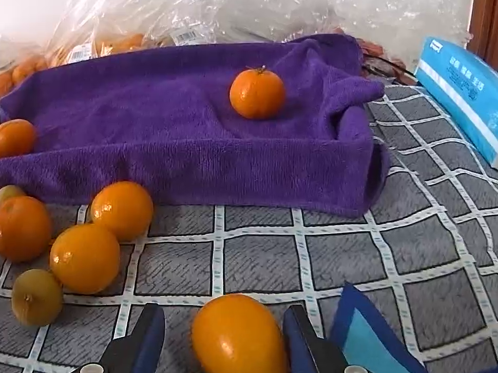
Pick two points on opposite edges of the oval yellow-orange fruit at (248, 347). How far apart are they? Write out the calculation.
Actual span ≈ 3.0 cm
Edges: (204, 371), (281, 330)
Span in the image = √((281 - 204)² + (371 - 330)²) = 87 px
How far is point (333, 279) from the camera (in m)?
0.139
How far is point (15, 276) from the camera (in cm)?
15.1
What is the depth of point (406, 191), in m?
0.163
